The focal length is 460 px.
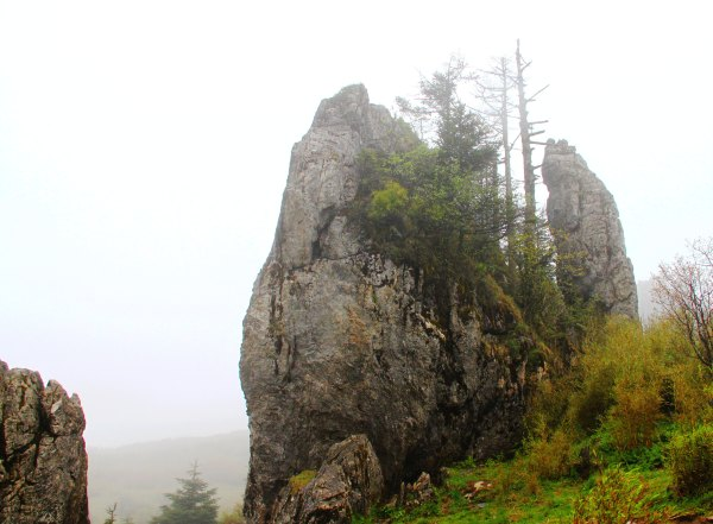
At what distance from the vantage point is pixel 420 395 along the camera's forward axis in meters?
15.9

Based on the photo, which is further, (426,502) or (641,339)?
(641,339)

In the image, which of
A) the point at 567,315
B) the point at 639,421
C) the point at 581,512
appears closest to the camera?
the point at 581,512

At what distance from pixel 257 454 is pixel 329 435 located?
2.92 m

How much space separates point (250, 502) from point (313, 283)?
8.31 meters

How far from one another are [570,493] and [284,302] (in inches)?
443

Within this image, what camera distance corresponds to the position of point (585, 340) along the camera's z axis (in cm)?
1845

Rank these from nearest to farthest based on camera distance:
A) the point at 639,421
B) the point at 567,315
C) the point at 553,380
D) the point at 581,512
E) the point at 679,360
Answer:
the point at 581,512 < the point at 639,421 < the point at 679,360 < the point at 553,380 < the point at 567,315

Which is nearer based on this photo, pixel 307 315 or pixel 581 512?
pixel 581 512

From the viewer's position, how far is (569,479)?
11.9 m

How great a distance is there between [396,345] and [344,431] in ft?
11.5

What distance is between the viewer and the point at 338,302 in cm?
1711

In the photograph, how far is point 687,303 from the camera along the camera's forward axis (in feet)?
44.5

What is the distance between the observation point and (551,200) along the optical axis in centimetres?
2689

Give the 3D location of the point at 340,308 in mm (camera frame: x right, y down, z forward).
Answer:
(-593, 1713, 16953)

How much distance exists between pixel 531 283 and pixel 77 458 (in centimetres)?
1878

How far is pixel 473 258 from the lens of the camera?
1933 centimetres

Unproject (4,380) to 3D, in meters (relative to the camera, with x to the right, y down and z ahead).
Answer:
(-11.42, 3.85, 14.87)

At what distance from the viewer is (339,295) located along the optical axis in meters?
17.2

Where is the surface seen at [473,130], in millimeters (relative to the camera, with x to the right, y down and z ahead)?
(5474, -6169, 21453)

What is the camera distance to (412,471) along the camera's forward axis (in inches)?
616

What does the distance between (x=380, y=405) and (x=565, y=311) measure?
10418 millimetres

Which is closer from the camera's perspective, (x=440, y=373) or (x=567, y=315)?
(x=440, y=373)
